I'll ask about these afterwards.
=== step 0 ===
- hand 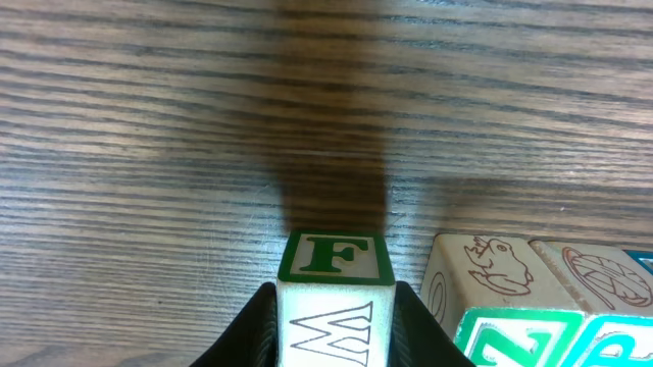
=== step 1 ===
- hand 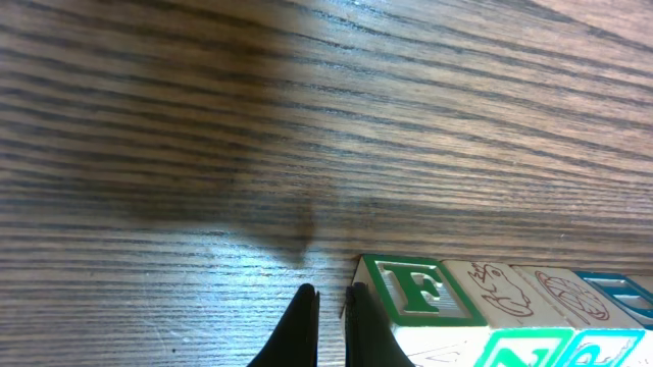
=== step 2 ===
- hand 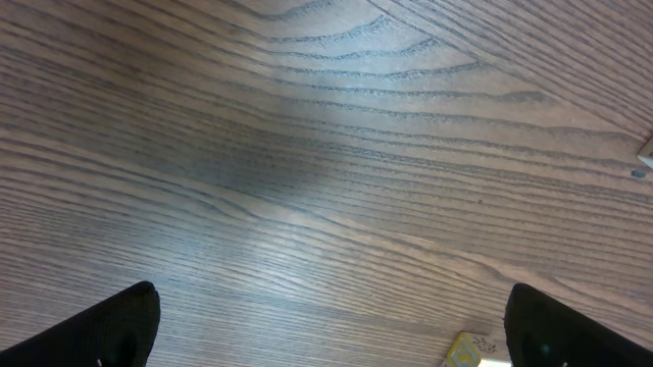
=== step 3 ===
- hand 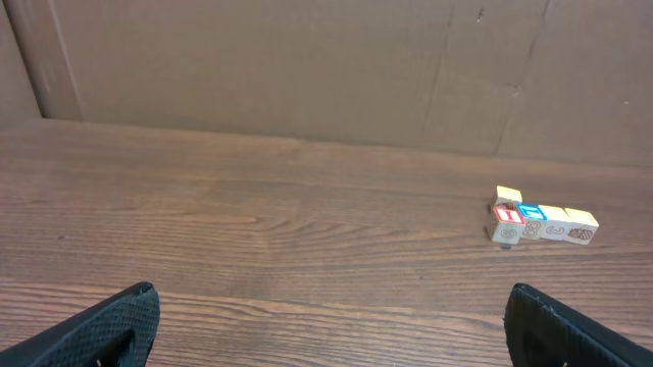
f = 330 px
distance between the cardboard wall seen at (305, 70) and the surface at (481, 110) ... 31.6 centimeters
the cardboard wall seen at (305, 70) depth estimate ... 55.9 centimeters
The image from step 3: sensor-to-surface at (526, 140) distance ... 61.1 centimeters
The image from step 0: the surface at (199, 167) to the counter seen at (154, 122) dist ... 1.7 centimeters
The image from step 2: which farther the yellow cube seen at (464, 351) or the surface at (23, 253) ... The yellow cube seen at (464, 351)
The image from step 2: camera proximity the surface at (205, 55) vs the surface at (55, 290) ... The surface at (205, 55)
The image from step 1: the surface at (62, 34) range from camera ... 6.8 centimeters
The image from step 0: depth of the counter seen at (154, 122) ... 9.3 centimeters
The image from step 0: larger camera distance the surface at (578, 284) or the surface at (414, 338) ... The surface at (578, 284)
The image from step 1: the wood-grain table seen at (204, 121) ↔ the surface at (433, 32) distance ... 6.1 centimeters
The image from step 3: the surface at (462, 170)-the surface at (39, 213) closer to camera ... The surface at (39, 213)
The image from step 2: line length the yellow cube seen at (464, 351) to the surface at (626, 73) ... 23.5 centimeters
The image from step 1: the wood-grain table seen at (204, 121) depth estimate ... 8.1 centimeters
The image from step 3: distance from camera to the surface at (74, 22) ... 53.8 centimeters
